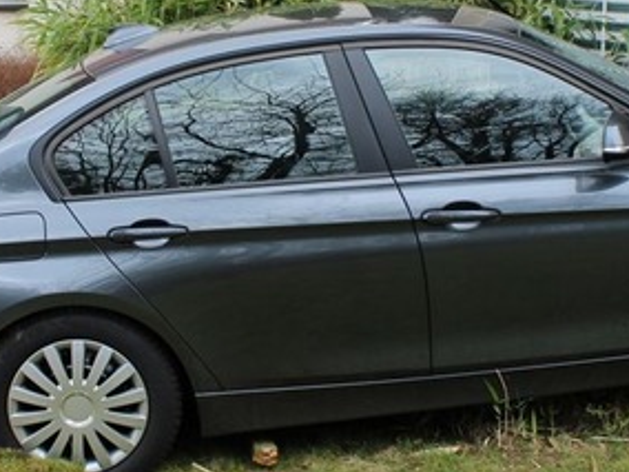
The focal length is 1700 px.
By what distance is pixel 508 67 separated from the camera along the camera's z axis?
6001 millimetres

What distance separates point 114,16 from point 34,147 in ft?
12.8

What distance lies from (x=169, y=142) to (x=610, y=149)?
152 centimetres

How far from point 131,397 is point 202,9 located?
4.17m

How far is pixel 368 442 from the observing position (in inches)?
242

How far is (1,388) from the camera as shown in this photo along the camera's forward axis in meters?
5.65

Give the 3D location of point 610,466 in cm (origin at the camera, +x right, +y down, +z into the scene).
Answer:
(100, 78, 576)

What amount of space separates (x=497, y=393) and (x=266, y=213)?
1.04m

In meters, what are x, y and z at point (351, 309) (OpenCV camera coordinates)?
(0.12, 0.25, 5.77)

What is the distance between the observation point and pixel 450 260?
5780 mm

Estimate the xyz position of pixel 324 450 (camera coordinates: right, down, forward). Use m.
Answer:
(0.04, 0.76, 6.07)

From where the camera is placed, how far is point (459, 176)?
5.87 metres

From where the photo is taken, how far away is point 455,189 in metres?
5.83

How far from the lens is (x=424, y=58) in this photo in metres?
5.99

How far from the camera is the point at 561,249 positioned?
19.2ft

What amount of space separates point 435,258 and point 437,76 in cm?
67

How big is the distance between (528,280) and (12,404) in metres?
1.79

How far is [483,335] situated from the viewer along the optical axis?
19.3ft
